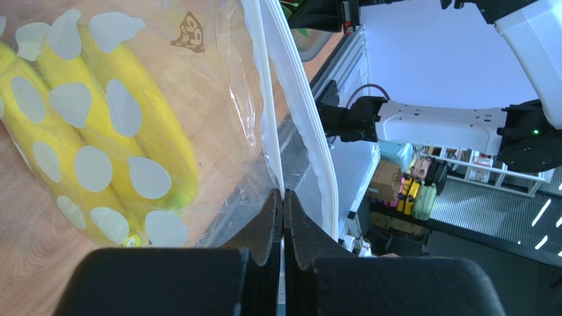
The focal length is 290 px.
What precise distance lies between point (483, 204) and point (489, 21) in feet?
14.13

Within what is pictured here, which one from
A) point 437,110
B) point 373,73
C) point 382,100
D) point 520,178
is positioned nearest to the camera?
point 437,110

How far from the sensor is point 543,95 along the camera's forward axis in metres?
0.35

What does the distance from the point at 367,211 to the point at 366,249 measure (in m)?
3.17

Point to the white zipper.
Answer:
(310, 131)

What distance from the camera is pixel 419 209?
3.83 meters

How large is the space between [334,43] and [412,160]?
3.68 m

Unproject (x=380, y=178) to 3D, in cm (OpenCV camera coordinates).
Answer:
(117.2, 22.2, 351.2)

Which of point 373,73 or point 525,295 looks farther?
point 525,295

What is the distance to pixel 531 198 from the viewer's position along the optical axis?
3603 millimetres

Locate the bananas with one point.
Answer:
(99,131)

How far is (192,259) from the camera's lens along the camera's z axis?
33 mm

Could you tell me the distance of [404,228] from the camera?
414.9 centimetres

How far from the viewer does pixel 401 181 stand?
12.046ft

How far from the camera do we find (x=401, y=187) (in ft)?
12.87

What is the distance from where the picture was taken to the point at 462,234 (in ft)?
12.36

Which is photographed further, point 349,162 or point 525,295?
point 525,295

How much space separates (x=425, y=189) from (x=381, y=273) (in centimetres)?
426.4

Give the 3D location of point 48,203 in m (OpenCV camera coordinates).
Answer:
(-0.214, 0.039, 0.256)
